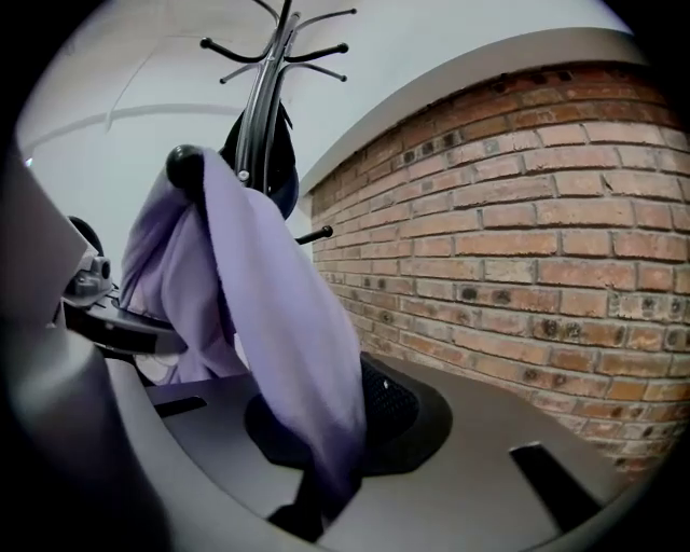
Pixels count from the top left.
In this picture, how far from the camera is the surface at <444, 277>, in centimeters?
38.7 cm
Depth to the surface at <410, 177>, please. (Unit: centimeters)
43.5 cm
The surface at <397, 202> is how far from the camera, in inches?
19.1 in
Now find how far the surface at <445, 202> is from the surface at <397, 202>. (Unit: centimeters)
16.1 cm
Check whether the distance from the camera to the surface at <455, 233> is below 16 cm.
nope
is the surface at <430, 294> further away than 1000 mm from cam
nope
